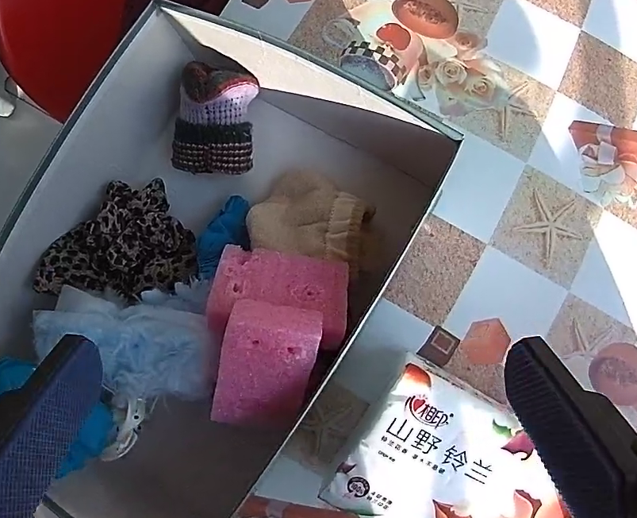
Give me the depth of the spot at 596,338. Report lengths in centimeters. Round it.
29
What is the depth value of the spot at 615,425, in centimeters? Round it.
8
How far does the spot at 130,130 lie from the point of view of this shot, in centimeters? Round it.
31
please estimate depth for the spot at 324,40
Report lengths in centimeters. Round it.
34
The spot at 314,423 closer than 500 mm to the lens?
yes
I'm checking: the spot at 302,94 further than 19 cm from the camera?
yes
